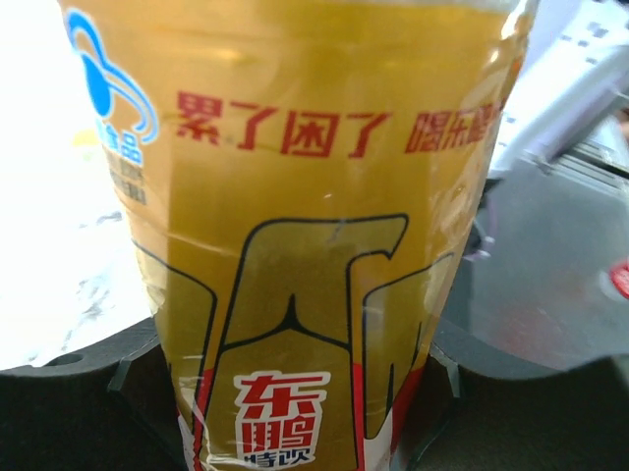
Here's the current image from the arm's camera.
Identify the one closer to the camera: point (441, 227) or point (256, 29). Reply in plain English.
Should be point (256, 29).
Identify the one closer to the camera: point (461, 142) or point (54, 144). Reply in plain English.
Should be point (461, 142).
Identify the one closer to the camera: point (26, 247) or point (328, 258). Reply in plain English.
Should be point (328, 258).
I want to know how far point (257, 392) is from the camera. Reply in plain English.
7.1 centimeters or so.
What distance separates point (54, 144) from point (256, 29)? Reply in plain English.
Somewhere around 55.8 centimeters.
